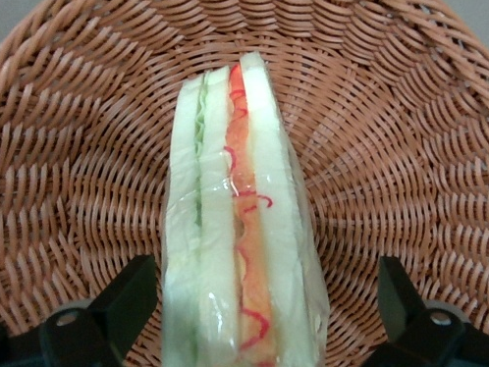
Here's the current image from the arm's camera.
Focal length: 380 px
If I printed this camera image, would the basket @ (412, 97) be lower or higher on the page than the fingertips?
higher
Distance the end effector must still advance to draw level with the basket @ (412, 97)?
0.060 m
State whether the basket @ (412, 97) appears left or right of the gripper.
right
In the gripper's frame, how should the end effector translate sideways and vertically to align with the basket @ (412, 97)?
0.076 m right, 0.068 m up
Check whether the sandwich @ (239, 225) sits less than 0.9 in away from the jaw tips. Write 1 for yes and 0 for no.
0
